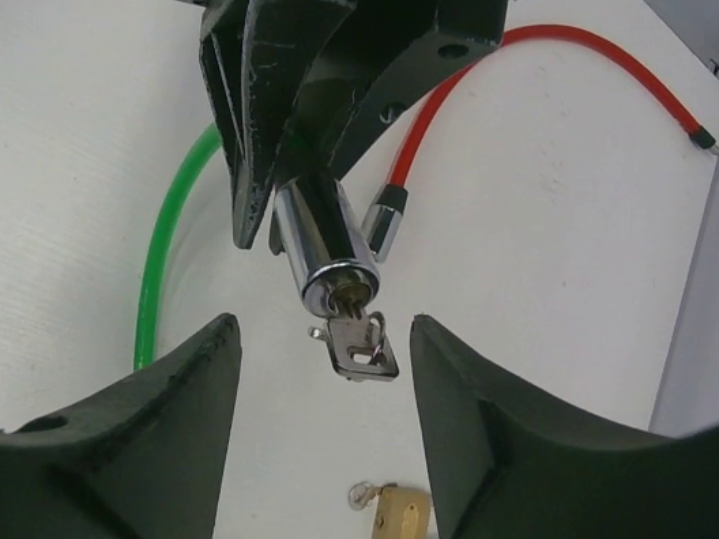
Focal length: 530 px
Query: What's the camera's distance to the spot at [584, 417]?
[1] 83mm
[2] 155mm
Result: 1
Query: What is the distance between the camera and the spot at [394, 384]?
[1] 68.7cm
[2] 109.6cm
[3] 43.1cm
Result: 3
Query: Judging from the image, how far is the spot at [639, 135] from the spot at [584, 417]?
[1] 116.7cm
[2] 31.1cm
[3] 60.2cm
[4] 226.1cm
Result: 3
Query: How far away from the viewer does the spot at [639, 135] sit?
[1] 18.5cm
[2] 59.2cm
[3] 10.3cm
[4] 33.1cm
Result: 2
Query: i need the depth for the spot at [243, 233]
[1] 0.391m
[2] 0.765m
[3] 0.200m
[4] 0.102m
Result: 3
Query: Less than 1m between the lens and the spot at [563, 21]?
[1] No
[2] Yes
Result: 2
